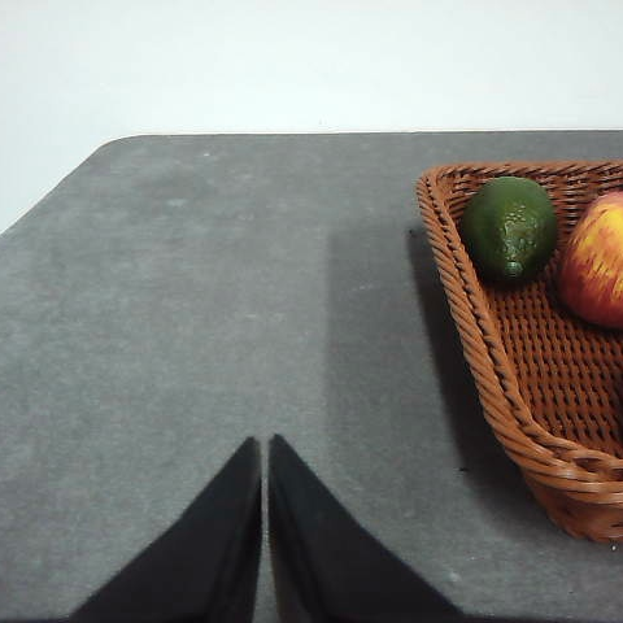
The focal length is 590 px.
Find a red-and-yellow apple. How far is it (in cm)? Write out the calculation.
Pixel: (614, 275)
Endpoints: (614, 192), (614, 327)
Size in the image = 327 - 192 = 135 px
True size: about 7.2 cm
Depth = focal length * true size / size in the image = 590 * 7.2 / 135 = 31.5 cm
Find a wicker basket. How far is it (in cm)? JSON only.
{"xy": [550, 373], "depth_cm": 30.4}
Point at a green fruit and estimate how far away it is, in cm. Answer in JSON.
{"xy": [508, 223], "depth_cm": 35.0}
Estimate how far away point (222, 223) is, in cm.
49.8
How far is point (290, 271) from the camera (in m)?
0.42
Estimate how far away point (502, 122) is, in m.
0.69
